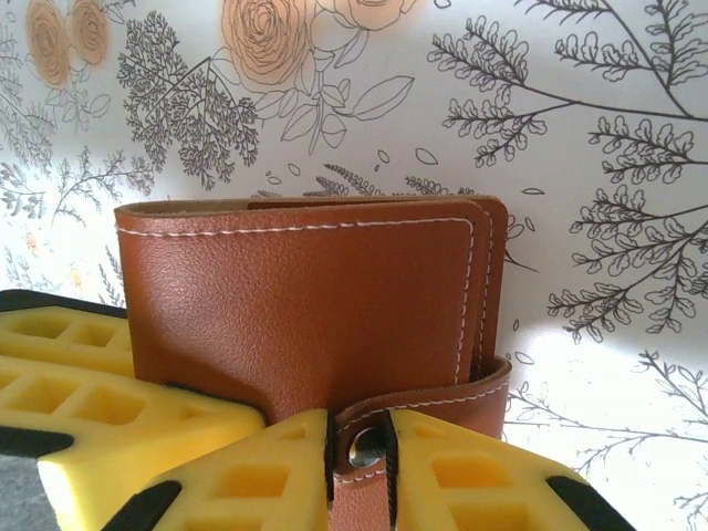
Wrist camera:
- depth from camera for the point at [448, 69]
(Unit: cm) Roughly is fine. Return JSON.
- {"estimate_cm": 11}
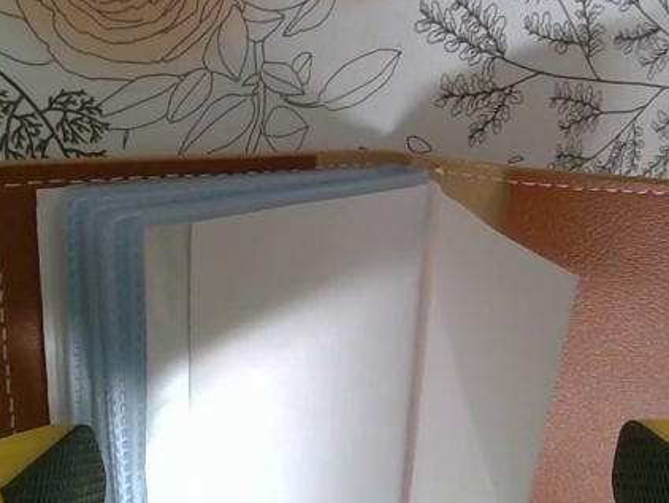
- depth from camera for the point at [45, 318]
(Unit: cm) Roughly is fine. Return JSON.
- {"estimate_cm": 10}
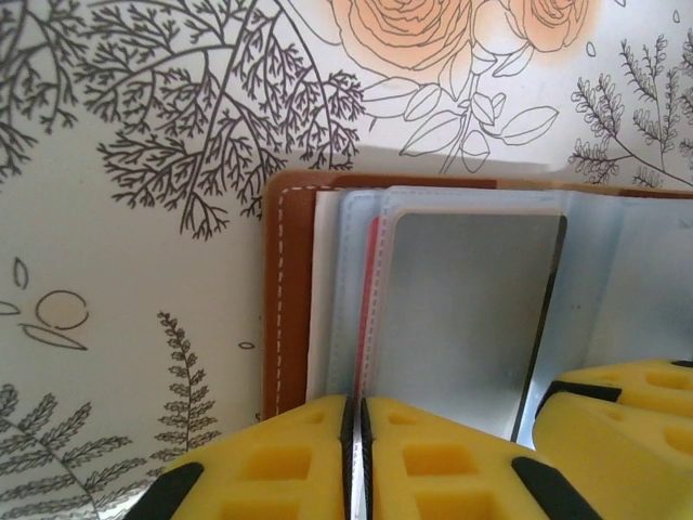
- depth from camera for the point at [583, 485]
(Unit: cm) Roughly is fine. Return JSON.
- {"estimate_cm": 9}
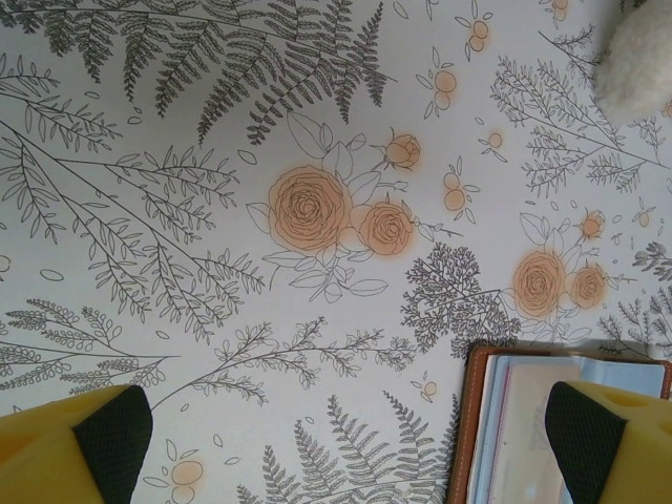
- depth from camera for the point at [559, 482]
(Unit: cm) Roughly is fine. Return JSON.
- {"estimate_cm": 24}
